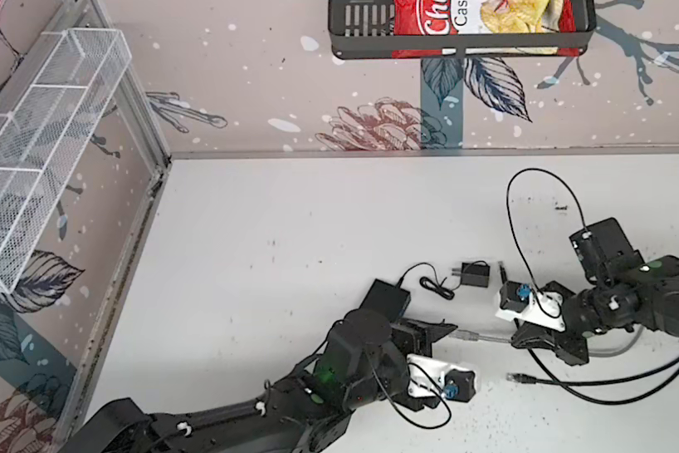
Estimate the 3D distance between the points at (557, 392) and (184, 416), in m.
0.586
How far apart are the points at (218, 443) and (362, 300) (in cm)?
49.7
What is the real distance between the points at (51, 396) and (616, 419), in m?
0.855
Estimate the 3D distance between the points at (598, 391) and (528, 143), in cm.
55.5
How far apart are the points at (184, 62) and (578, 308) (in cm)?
84.7
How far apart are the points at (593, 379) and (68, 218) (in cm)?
87.1
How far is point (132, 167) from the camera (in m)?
1.208
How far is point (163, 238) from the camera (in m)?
1.131
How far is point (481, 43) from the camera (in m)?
0.929
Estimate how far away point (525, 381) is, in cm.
92.1
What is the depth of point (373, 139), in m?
1.280
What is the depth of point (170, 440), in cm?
47.4
